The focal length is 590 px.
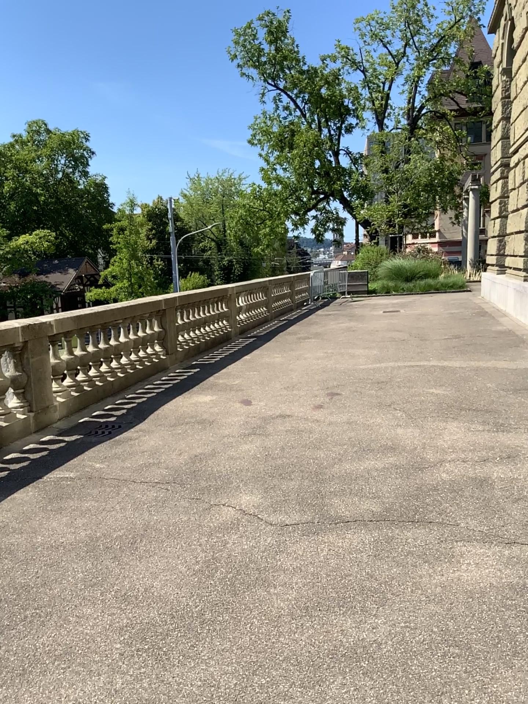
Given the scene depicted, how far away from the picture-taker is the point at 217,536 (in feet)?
10.5

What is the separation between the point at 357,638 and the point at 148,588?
1.01m

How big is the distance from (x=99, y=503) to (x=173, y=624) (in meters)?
1.47

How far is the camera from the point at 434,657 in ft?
7.04

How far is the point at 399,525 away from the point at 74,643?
1.73 m

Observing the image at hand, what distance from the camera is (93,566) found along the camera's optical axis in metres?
2.97

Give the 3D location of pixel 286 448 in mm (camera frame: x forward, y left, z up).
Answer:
(4707, -186, -836)

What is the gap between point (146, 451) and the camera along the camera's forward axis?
495 centimetres

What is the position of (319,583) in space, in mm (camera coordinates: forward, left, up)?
(2695, -259, -1099)

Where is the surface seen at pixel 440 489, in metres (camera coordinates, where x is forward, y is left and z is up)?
(3.62, -1.09, -0.90)

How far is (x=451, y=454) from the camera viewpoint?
422cm

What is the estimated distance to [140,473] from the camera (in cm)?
433

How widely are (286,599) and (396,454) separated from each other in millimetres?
1980

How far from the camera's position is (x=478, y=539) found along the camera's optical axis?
2984mm

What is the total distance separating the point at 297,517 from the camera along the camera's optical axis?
11.1 feet

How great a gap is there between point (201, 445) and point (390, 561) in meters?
2.44

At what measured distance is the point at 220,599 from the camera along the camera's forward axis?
8.57 feet
